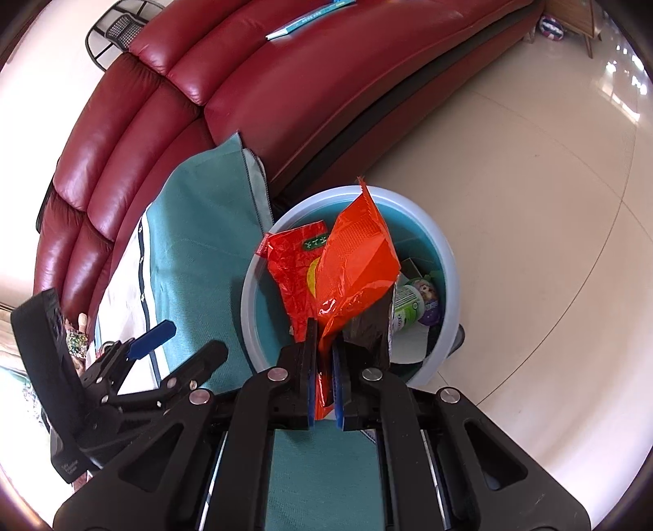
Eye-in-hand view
Find the distance between the spot at pixel (199, 217) and the camera. -> 0.386m
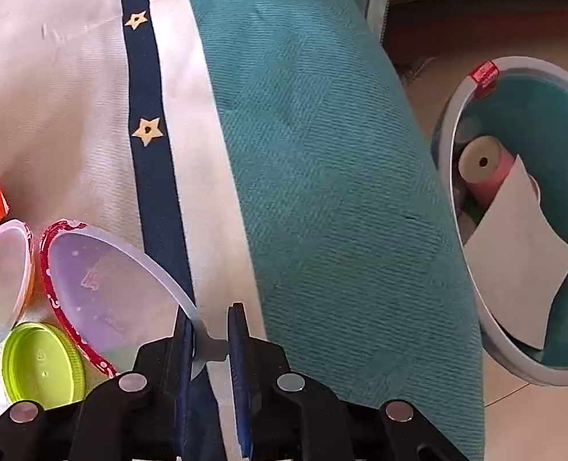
Find the distance between the spot at pixel (24, 298) and the camera. -> 0.134m
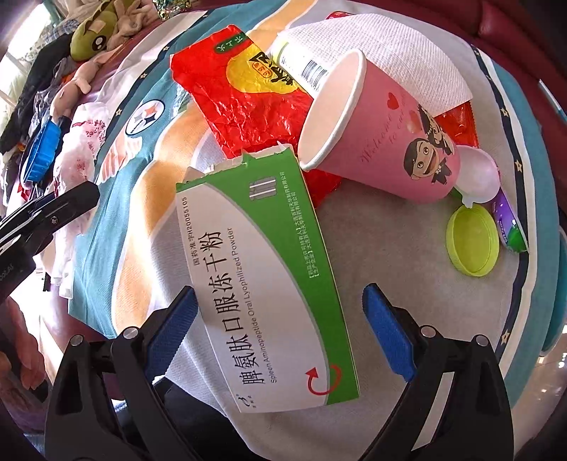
Find the distance between the spot at pixel (440, 180) and the camera. -> 0.097m
